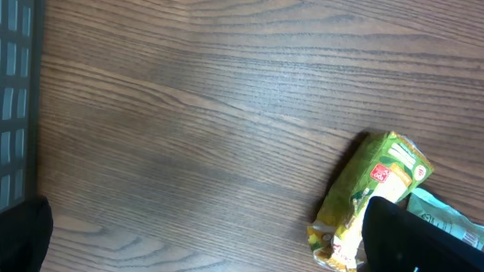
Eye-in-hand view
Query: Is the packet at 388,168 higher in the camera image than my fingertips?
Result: Yes.
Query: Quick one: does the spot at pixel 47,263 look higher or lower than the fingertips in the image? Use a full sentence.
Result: In the image, the spot at pixel 47,263 appears lower than the fingertips.
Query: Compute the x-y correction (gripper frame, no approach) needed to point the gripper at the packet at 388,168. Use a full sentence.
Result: The in-plane displacement from the gripper axis to the packet at 388,168 amounts to 16.6 cm right and 9.2 cm down.
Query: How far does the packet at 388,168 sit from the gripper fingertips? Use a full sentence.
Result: The straight-line distance between the gripper tips and the packet at 388,168 is 23.8 cm.
